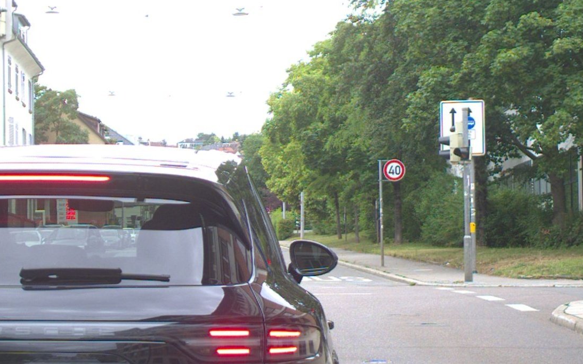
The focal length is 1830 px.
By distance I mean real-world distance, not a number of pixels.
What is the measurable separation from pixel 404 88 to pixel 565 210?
6480 millimetres

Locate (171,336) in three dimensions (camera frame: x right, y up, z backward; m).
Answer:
(-0.35, -0.45, -5.36)

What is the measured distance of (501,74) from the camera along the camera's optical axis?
42.5 m

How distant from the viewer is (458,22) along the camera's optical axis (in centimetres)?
4444

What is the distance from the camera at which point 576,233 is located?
2031 inches

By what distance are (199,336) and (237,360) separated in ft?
0.61

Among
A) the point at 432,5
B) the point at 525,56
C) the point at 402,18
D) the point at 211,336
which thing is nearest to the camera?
the point at 211,336

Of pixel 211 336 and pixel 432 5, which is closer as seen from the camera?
pixel 211 336

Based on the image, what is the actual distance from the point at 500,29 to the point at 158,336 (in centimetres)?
3910

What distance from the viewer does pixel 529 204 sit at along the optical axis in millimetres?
61091

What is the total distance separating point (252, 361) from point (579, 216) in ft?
162

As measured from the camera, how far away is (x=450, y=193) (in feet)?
236

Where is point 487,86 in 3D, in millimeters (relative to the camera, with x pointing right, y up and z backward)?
(4641, 2240, -43426)

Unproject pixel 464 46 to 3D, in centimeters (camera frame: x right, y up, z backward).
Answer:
(416, 323, -4404)

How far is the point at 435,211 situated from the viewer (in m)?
72.9

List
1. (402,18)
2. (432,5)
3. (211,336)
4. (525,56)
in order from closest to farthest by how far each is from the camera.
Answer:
(211,336), (525,56), (432,5), (402,18)

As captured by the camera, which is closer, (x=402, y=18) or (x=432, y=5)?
(x=432, y=5)

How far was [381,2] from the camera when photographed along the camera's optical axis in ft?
175

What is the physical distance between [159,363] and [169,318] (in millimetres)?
133

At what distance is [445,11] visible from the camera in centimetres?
4433

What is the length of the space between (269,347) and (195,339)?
10.8 inches

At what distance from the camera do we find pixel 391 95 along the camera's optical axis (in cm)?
5743
